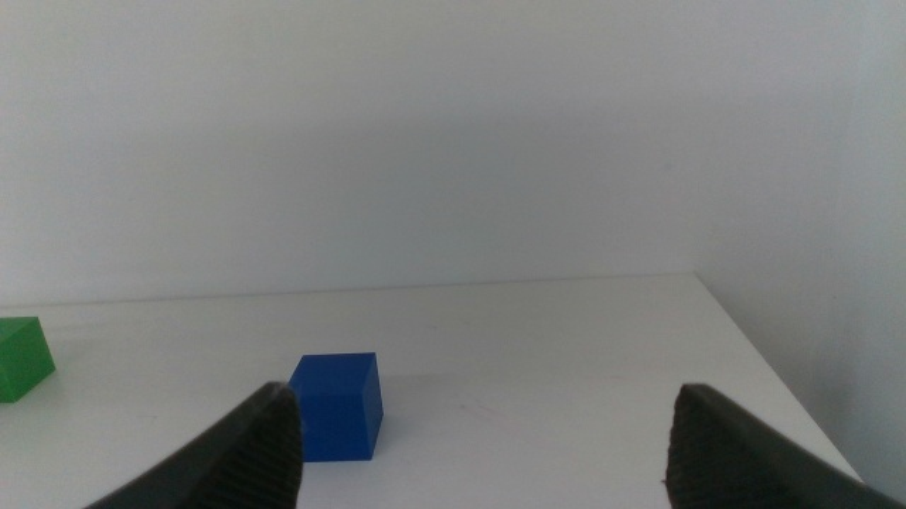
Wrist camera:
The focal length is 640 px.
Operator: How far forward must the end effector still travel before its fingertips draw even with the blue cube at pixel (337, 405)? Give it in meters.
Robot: Approx. 0.236 m
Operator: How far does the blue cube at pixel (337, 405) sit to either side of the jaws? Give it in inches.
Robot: Left: 3.0 in
